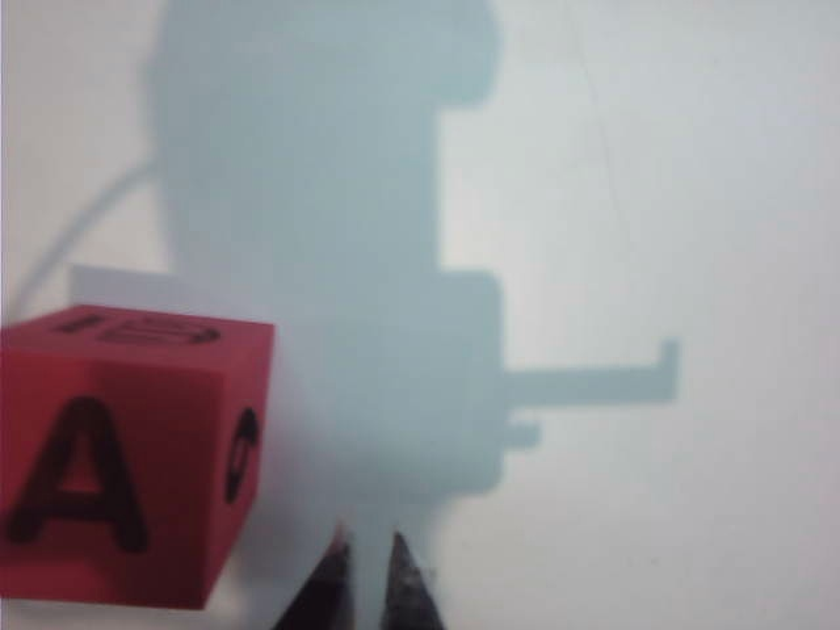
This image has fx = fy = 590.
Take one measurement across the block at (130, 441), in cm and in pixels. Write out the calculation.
Physical size ≈ 6.6 cm
Edges: (119, 603), (139, 312)
Size in pixels = sqrt((139 - 119)^2 + (603 - 312)^2) = 292 px
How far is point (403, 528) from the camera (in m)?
0.174
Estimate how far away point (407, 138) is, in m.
0.156
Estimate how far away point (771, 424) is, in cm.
17.8
